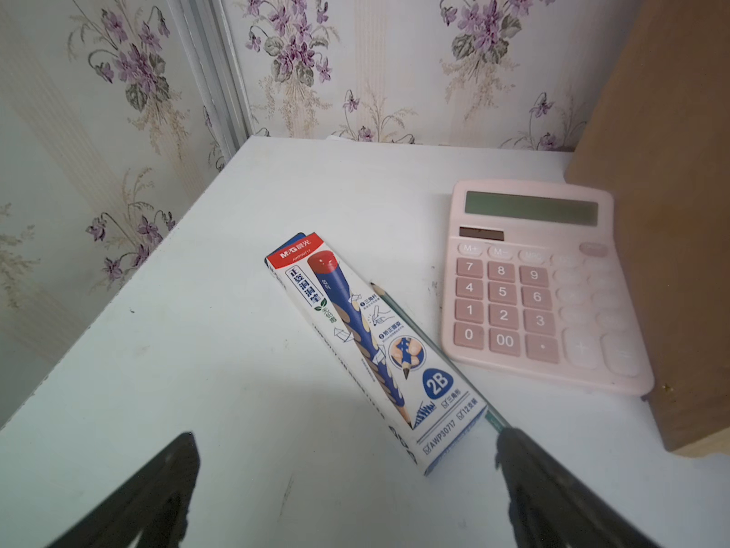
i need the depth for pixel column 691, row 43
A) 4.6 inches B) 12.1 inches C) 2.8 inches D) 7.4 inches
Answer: D
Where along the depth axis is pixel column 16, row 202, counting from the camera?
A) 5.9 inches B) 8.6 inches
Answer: B
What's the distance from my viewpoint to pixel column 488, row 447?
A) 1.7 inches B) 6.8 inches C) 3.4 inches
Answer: B
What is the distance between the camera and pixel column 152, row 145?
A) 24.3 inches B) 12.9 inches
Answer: B
